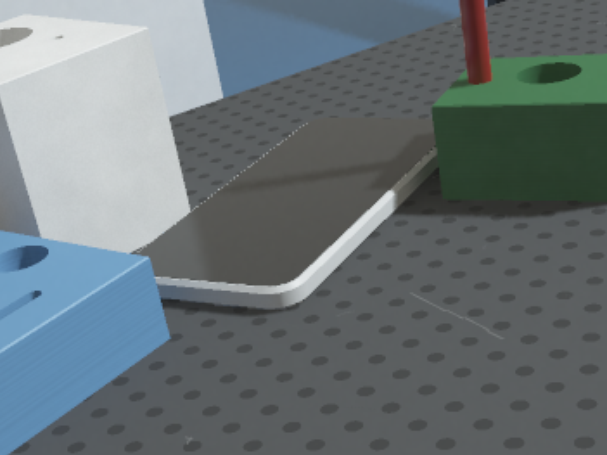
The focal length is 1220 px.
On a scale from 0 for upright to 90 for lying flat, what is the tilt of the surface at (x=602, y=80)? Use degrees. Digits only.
90
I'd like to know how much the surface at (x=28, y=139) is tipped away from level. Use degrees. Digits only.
90
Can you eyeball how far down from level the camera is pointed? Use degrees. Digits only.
23
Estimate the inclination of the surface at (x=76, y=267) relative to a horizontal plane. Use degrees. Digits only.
0
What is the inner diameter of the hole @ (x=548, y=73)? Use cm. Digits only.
2.2
